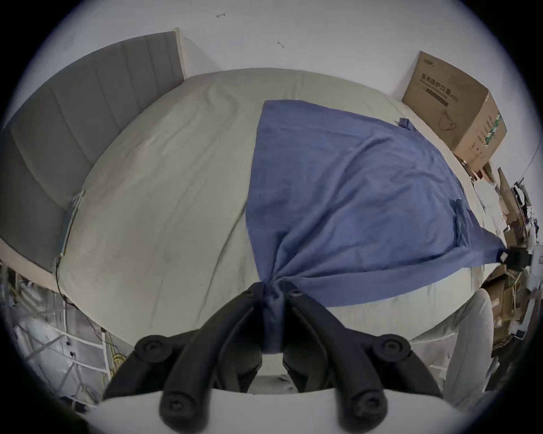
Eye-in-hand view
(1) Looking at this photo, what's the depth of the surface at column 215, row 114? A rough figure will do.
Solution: About 32 centimeters from the camera.
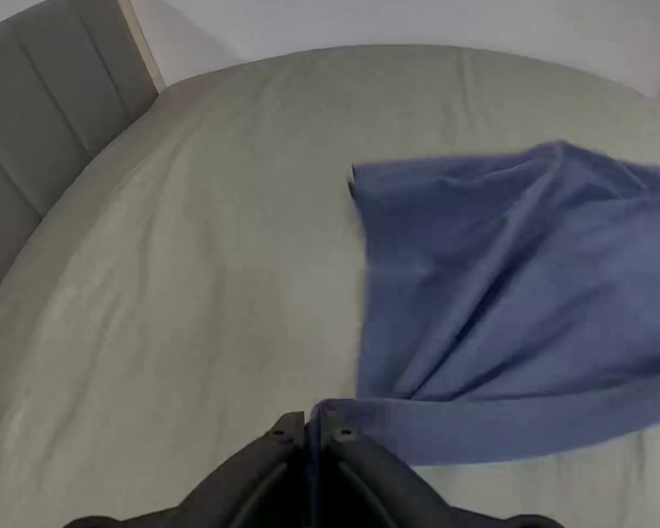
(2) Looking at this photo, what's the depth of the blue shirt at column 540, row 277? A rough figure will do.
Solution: About 19 centimeters from the camera.
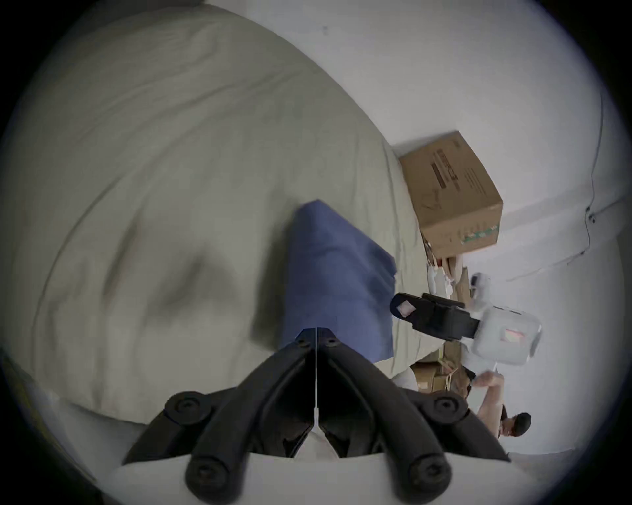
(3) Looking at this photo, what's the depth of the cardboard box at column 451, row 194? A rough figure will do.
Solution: About 80 centimeters from the camera.
